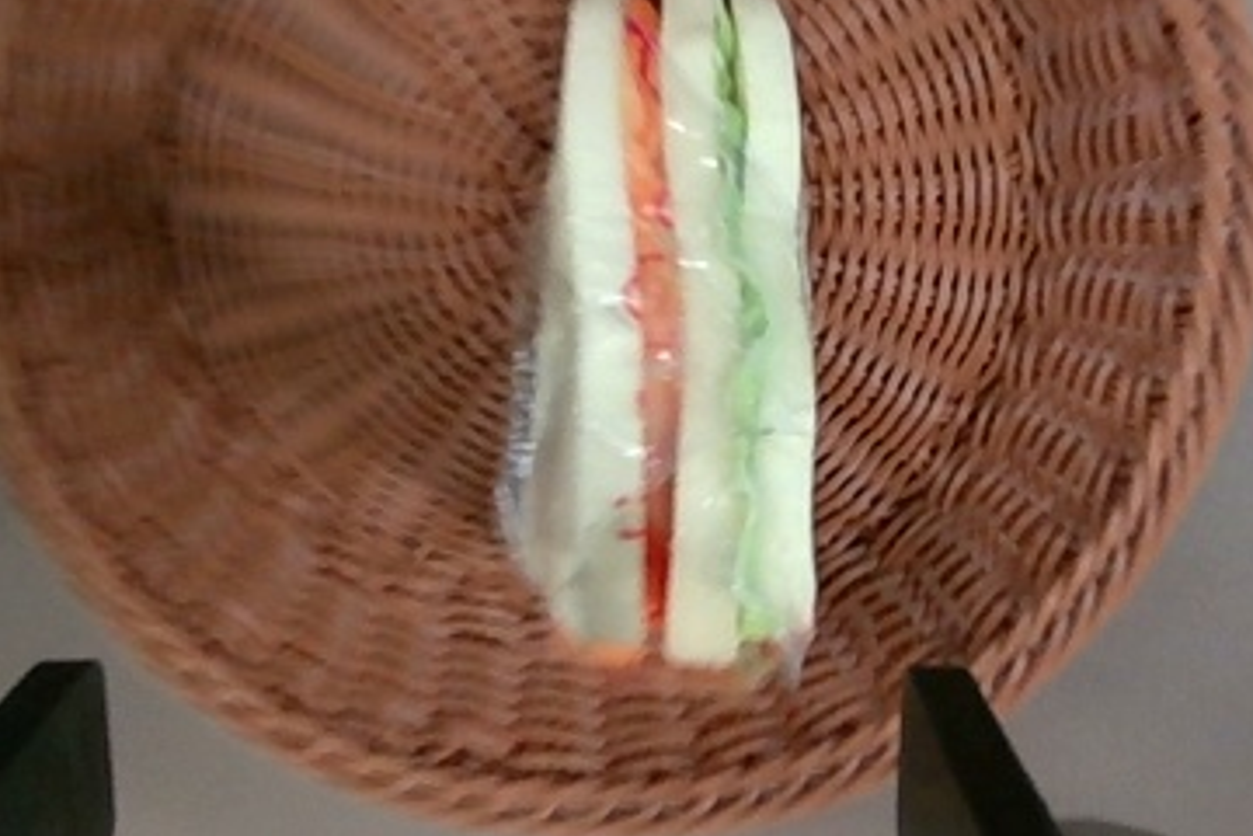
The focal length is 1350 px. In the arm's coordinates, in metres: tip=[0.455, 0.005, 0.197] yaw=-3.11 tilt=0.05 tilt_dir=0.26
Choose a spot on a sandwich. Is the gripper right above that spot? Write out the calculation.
Sandwich: at (676, 322)
Where the gripper would land: (565, 462)
Offset right in the picture ≈ 0.020 m
Offset up in the picture ≈ 0.021 m
Picture right, in the arm's axes = (cos(yaw), sin(yaw)) = (cos(-3.11), sin(-3.11)) = (-1.000, -0.032)
Picture up, in the arm's axes = (-sin(yaw), cos(yaw)) = (0.032, -1.000)
Move = offset right × picture right + offset up × picture up = 0.020 × (-1.000, -0.032) + 0.021 × (0.032, -1.000) = (-0.019, -0.022) m
Target = tip + move = (0.455, 0.005) + (-0.019, -0.022) = (0.436, -0.017) m
Distance to move = √((-0.019)² + (-0.022)²) = 0.029 m
Lined up (within 0.02 m)? 0.029 ≥ 0.02, so no
